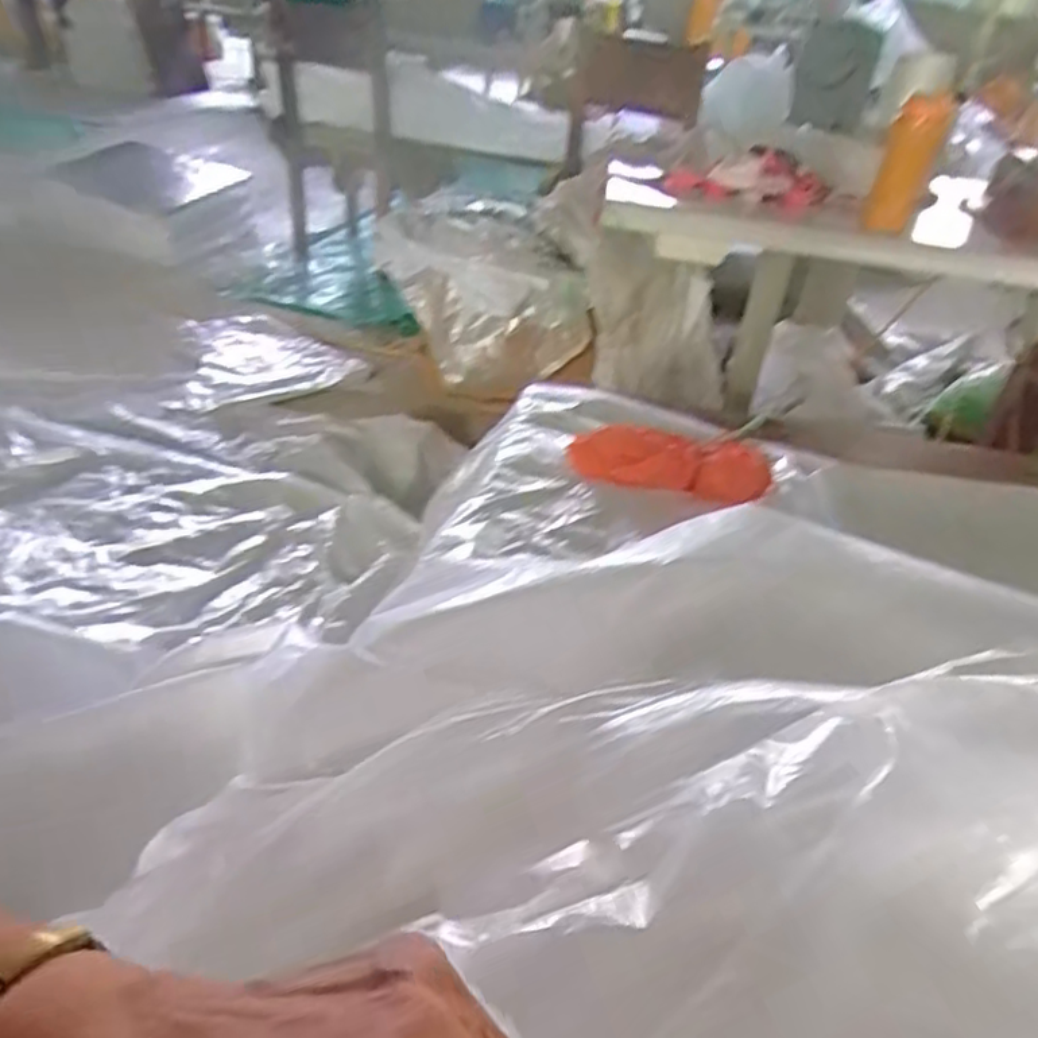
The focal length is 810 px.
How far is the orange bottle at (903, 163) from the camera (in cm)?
115.1
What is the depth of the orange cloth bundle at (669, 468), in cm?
107.9
